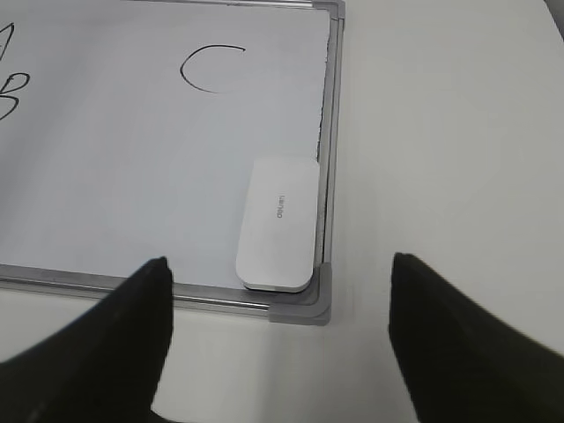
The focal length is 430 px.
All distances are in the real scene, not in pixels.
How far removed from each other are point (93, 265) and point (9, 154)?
17.2 centimetres

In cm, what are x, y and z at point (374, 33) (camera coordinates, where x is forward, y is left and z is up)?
(55.7, -11.5, 20.7)

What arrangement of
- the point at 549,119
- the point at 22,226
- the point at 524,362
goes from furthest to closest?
1. the point at 549,119
2. the point at 22,226
3. the point at 524,362

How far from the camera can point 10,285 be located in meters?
0.351

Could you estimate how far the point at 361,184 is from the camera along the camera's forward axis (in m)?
0.410

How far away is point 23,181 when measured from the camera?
413mm

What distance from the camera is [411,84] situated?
497 mm

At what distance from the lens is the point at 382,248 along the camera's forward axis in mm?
369

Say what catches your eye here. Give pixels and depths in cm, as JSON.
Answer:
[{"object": "eraser", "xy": [278, 225], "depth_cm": 35.1}]

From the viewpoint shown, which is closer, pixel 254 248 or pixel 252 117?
pixel 254 248

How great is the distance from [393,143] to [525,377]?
39.1 cm

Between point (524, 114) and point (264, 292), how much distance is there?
341 millimetres

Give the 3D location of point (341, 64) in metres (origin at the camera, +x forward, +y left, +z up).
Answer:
(0.520, -0.069, 0.157)

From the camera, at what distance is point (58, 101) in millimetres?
481

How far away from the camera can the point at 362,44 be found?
1.782 feet

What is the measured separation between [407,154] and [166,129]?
248 mm

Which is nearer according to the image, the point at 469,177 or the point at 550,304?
the point at 550,304

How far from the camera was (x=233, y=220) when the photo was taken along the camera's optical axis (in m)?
0.381
